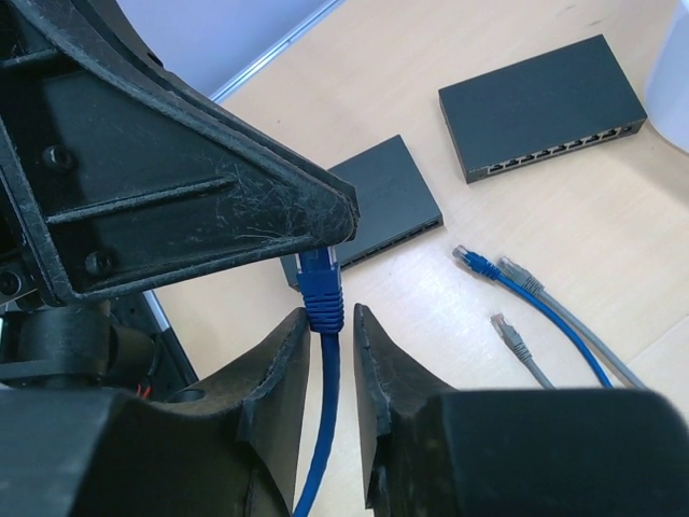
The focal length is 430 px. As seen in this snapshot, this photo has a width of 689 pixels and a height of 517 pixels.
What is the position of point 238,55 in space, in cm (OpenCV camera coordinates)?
(-14.7, -28.0, 57.3)

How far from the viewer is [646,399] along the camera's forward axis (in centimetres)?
3.6

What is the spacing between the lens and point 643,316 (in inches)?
13.15

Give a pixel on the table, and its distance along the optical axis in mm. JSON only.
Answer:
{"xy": [646, 238], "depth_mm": 351}

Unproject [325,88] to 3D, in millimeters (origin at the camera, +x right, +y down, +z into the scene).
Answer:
(-24, -201, 493)

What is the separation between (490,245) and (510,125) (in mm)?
112

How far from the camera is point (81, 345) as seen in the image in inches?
12.94

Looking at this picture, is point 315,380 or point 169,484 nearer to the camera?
point 169,484

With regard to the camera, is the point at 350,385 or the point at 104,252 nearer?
the point at 104,252

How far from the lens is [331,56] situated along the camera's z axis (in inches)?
19.93

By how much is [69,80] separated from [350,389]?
0.324 meters

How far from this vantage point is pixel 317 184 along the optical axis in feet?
0.380

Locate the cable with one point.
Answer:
(324, 409)

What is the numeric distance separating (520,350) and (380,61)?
0.347 metres

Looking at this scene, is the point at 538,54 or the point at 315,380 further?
the point at 538,54

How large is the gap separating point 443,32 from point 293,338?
47.2 cm

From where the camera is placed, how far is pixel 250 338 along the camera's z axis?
41.8cm

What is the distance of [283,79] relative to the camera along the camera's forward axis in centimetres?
51.5

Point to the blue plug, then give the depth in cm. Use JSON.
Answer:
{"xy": [320, 282], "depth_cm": 13.3}

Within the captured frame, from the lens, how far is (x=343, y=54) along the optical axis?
50.2cm
